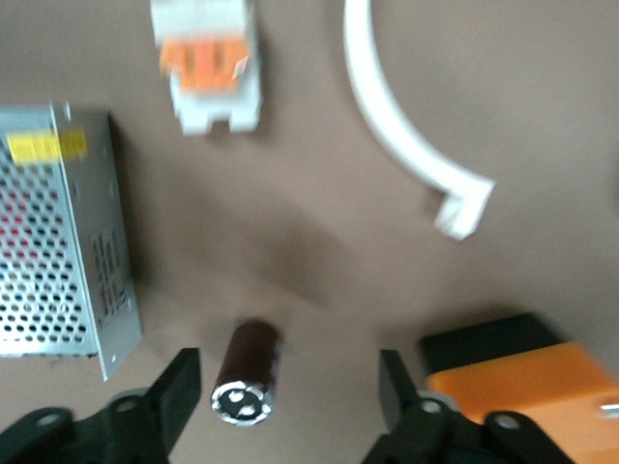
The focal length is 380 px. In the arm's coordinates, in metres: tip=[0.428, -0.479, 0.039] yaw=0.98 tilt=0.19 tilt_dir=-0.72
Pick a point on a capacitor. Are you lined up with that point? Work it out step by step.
Capacitor: at (247, 372)
Spot straight below the gripper: (295, 324)
Error right in the image: about -0.019 m
Error up in the image: about 0.002 m
Image right, in the arm's axes = (cos(yaw), sin(yaw)) = (cos(0.98), sin(0.98)) = (0.557, 0.830)
Image up, in the arm's axes = (-sin(yaw), cos(yaw)) = (-0.830, 0.557)
Move = error right * image right + error up * image up = -0.019 * (0.557, 0.830) + 0.002 * (-0.830, 0.557) = (-0.012, -0.015) m
Goal = tip + move = (0.428, -0.479) + (-0.012, -0.015) = (0.416, -0.494) m
Distance to move = sqrt((-0.012)^2 + (-0.015)^2) = 0.019 m
Lined up (within 0.02 m)? 0.019 < 0.02, so yes
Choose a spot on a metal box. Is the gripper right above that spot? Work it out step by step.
Metal box: at (58, 232)
Spot straight below the gripper: (295, 324)
Error right in the image: about -0.096 m
Error up in the image: about 0.066 m
Image right, in the arm's axes = (cos(yaw), sin(yaw)) = (cos(0.98), sin(0.98)) = (0.557, 0.830)
Image up, in the arm's axes = (-sin(yaw), cos(yaw)) = (-0.830, 0.557)
Move = error right * image right + error up * image up = -0.096 * (0.557, 0.830) + 0.066 * (-0.830, 0.557) = (-0.108, -0.043) m
Goal = tip + move = (0.428, -0.479) + (-0.108, -0.043) = (0.320, -0.522) m
Distance to move = sqrt((-0.108)^2 + (-0.043)^2) = 0.116 m
Lined up (within 0.02 m)? 0.116 >= 0.02, so no
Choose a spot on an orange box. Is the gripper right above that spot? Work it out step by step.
Orange box: at (527, 372)
Spot straight below the gripper: (295, 324)
Error right in the image: about 0.110 m
Error up in the image: about -0.006 m
Image right, in the arm's axes = (cos(yaw), sin(yaw)) = (cos(0.98), sin(0.98)) = (0.557, 0.830)
Image up, in the arm's axes = (-sin(yaw), cos(yaw)) = (-0.830, 0.557)
Move = error right * image right + error up * image up = 0.110 * (0.557, 0.830) + (-0.006) * (-0.830, 0.557) = (0.066, 0.088) m
Goal = tip + move = (0.428, -0.479) + (0.066, 0.088) = (0.494, -0.391) m
Distance to move = sqrt(0.066^2 + 0.088^2) = 0.110 m
Lined up (within 0.02 m)? 0.110 >= 0.02, so no
